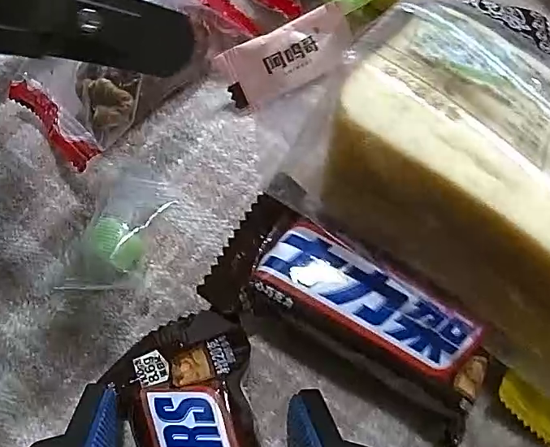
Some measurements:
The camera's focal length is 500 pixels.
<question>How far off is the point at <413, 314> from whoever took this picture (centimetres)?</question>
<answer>11.2 centimetres</answer>
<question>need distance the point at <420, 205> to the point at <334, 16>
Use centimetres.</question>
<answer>8.6 centimetres</answer>
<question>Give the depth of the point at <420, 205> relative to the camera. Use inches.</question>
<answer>4.1 inches</answer>
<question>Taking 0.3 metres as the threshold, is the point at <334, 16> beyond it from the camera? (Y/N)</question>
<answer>N</answer>
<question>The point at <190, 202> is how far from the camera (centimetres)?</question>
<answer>14.6 centimetres</answer>
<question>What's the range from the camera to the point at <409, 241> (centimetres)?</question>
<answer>11.2 centimetres</answer>
